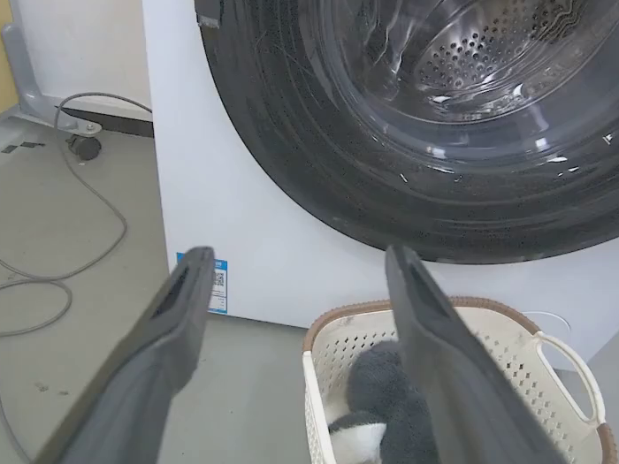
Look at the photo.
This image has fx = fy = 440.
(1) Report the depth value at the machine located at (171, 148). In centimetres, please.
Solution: 46.7 centimetres.
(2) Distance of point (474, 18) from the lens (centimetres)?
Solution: Around 39.5 centimetres.
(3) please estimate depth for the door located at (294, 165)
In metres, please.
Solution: About 0.424 metres.
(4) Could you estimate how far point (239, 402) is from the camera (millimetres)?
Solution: It's 567 millimetres away.
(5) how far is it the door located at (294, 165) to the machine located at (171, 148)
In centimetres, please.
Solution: ~14.4 centimetres
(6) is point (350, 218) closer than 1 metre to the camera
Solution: yes
